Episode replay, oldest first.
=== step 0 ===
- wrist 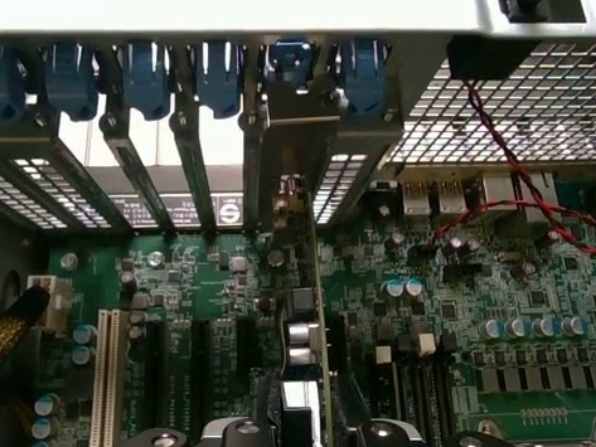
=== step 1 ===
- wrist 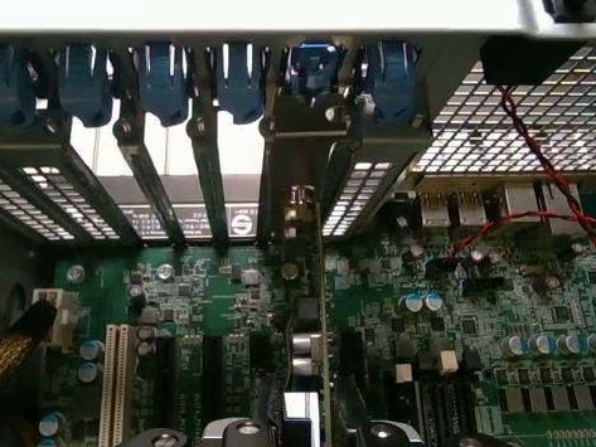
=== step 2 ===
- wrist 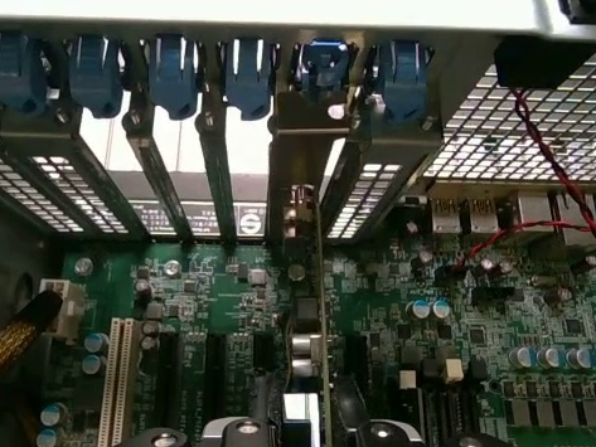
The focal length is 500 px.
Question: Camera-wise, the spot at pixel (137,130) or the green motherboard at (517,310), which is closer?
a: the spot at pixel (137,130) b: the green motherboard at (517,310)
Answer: a

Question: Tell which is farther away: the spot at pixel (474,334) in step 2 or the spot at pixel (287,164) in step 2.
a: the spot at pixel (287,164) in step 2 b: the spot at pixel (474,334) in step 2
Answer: b

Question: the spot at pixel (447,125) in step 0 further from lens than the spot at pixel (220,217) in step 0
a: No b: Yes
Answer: a

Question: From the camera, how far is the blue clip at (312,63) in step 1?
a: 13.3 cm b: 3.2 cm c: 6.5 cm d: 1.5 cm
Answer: a

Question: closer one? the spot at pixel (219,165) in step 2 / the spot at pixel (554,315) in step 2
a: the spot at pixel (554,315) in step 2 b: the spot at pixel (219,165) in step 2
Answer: b

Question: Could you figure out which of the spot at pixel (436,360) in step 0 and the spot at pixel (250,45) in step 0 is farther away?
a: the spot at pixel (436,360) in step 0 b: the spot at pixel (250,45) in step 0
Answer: a

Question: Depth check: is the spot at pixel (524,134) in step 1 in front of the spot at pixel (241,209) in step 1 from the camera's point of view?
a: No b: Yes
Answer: b

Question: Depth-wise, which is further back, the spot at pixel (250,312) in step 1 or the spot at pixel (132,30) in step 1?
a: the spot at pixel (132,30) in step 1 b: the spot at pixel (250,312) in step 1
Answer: b

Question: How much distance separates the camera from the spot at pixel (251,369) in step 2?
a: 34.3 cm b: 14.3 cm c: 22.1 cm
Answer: c

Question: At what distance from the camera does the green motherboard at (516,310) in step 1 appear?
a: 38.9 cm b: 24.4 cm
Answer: b

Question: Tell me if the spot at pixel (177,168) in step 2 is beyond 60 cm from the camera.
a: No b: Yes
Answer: a

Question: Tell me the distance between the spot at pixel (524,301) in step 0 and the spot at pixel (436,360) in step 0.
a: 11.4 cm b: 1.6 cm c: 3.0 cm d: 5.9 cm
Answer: d

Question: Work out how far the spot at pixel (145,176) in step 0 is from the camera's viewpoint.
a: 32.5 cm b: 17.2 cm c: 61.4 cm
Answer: b

